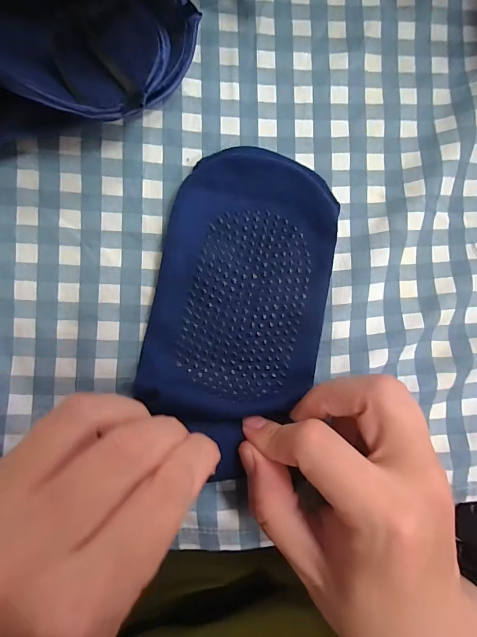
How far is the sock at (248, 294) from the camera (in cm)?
17.0
